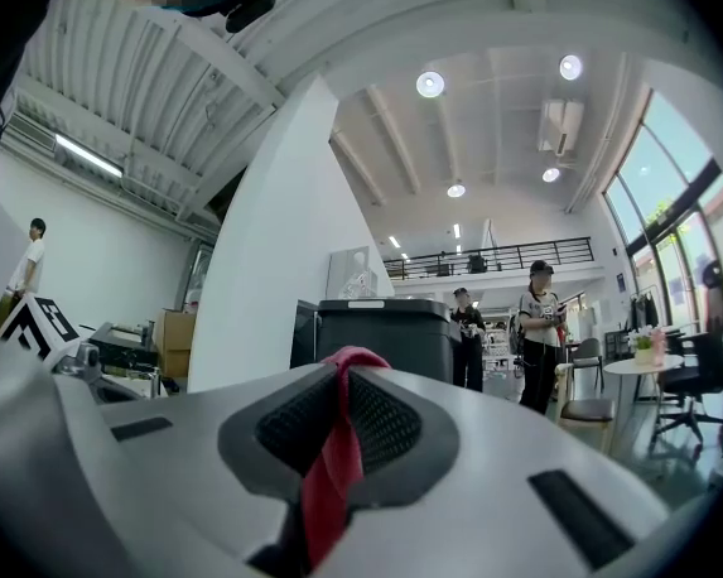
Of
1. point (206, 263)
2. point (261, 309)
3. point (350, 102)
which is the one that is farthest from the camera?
point (350, 102)

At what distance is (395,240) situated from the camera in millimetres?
6086

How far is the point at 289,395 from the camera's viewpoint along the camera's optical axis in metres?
0.068

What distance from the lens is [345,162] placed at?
456.5cm

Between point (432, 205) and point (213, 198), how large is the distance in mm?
5496

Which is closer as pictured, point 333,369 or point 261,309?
point 333,369

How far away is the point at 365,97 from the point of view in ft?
9.696

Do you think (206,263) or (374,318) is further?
(206,263)

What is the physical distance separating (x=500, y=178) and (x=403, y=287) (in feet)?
14.168

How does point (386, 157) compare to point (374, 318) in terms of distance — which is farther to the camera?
point (386, 157)

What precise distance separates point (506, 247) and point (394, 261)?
129.56 inches

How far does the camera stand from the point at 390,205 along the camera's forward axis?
19.556 ft

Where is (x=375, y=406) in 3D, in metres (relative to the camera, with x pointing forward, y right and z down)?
(0.081, 0.007, 0.054)

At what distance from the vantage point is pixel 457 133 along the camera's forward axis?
3391 mm

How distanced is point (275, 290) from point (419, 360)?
499 mm

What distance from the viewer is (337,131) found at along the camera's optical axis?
12.350 feet

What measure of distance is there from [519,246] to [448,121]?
11.643 ft

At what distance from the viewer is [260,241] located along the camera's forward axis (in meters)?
0.498

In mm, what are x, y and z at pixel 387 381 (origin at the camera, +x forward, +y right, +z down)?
(83, 12, 43)

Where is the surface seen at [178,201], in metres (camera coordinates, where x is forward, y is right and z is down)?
(2.054, -2.882, -1.342)

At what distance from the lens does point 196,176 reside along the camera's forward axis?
1.720 metres

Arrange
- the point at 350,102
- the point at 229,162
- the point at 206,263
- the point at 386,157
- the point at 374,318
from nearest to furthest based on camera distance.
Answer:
the point at 374,318 < the point at 229,162 < the point at 206,263 < the point at 350,102 < the point at 386,157

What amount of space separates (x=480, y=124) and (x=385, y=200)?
361.4cm
